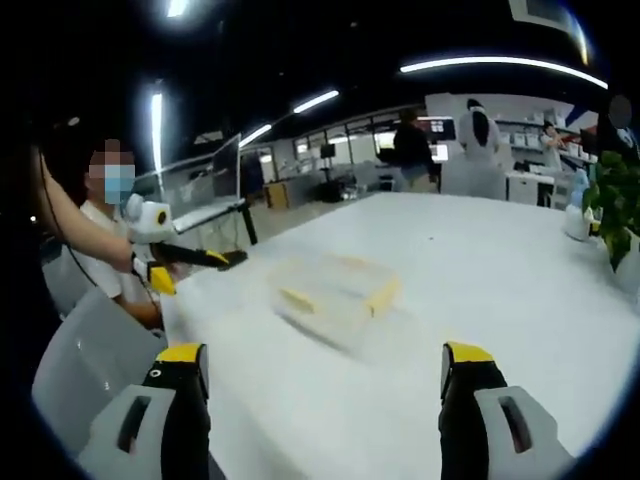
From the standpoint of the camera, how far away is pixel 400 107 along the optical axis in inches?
151.85

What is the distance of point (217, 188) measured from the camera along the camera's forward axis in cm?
82.3

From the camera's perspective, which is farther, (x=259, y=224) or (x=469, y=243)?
(x=259, y=224)

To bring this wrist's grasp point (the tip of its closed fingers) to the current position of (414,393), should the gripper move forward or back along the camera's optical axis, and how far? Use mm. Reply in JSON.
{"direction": "forward", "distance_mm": 36}

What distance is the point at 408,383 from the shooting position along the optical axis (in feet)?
0.58

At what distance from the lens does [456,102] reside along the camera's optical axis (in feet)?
10.74

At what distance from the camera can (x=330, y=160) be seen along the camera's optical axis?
186.53 inches

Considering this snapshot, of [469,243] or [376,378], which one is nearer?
[376,378]

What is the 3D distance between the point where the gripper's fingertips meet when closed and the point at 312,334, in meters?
0.17

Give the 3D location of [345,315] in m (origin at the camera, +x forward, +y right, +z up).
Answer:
(0.306, 0.033, -0.104)

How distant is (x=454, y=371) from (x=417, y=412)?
0.13 metres

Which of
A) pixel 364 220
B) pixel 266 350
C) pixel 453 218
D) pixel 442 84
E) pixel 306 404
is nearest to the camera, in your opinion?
pixel 306 404

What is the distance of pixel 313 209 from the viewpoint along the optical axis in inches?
167.46

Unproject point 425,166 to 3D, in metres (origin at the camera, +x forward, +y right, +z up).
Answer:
(2.273, 1.259, 0.989)

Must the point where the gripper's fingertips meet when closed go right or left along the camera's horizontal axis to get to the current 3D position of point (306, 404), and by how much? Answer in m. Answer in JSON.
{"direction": "left", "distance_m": 0.029}

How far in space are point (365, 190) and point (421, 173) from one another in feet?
3.41

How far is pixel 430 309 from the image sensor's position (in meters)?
0.27

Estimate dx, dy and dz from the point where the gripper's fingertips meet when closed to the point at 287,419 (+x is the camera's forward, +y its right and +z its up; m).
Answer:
(0.033, -0.048, -0.122)

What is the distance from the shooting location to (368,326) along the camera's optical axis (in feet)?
0.90

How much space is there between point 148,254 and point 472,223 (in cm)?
79.7

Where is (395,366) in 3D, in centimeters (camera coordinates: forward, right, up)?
(20.3, 8.1, -13.6)

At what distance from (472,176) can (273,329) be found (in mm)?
2583

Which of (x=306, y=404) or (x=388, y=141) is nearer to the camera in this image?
(x=306, y=404)

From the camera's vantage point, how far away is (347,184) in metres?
4.60

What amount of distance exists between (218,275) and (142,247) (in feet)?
0.94

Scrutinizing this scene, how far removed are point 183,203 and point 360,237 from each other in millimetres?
4943

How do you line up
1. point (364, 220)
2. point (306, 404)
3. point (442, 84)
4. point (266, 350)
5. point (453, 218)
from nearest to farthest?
point (306, 404), point (266, 350), point (453, 218), point (364, 220), point (442, 84)
